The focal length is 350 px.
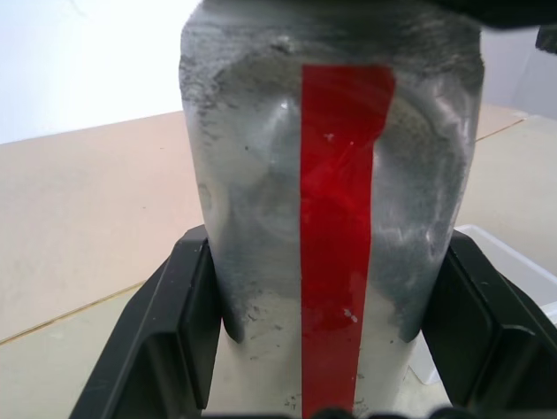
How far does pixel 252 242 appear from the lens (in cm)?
6.4

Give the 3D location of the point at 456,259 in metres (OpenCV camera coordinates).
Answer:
(0.037, 0.010, 0.071)

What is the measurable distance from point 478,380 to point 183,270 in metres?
0.061

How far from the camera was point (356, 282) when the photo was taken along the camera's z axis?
6.4cm

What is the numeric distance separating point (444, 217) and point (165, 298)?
53 millimetres

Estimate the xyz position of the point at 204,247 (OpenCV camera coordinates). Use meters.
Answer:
(-0.016, 0.009, 0.078)

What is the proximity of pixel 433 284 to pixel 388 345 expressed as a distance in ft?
0.054

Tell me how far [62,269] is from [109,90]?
41.8cm

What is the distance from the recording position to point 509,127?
583 mm

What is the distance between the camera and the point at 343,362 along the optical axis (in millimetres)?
74

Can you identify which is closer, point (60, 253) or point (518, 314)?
point (518, 314)

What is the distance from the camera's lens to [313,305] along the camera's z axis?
66 mm

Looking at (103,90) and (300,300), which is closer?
(300,300)

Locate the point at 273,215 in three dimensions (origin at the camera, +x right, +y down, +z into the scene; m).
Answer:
(-0.001, 0.001, 0.060)

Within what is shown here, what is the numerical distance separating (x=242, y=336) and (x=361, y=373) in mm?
28

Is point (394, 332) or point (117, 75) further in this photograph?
point (117, 75)

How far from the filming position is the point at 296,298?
0.066 metres

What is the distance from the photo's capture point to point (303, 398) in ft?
0.258

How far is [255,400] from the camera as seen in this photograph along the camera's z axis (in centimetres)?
8.6

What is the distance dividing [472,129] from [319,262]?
3.6 centimetres

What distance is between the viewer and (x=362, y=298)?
0.066 m

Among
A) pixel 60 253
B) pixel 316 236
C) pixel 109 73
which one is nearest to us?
pixel 316 236

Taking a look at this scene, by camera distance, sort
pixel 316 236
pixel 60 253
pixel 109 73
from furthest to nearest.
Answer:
1. pixel 109 73
2. pixel 60 253
3. pixel 316 236
